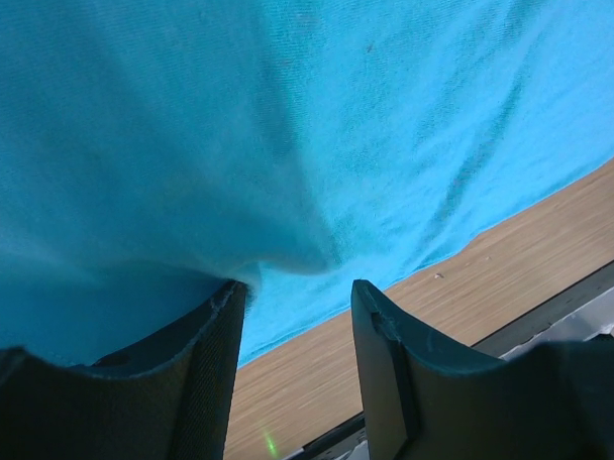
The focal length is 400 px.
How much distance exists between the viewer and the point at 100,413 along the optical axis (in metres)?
0.047

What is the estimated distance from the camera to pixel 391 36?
106 mm

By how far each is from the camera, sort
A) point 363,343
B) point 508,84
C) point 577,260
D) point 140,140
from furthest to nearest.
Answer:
point 577,260, point 508,84, point 363,343, point 140,140

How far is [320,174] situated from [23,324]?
101 millimetres

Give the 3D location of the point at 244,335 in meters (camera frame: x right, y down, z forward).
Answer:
(-0.028, 0.047, 0.176)

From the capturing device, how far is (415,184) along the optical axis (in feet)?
0.515

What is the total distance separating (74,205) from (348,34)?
8.0cm

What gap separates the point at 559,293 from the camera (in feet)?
1.424

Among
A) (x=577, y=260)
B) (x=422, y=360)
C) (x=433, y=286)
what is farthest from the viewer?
(x=577, y=260)

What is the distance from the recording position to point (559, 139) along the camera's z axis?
0.185 m

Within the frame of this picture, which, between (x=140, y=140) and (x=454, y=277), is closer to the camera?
(x=140, y=140)

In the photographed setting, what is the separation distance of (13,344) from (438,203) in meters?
0.164

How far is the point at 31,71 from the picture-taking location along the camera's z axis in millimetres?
75

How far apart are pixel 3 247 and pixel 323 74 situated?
9.0cm

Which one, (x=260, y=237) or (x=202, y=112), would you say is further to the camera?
(x=260, y=237)

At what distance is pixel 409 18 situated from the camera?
0.104 metres

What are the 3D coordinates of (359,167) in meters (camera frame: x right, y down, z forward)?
(0.018, -0.021, 0.137)

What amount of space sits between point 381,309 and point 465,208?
0.329ft

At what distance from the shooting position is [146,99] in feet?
0.290

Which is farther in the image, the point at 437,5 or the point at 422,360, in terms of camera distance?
the point at 437,5

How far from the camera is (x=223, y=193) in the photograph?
11.7cm

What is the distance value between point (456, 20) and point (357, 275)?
111 millimetres

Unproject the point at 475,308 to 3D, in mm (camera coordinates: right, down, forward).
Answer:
(137, 64, 320)
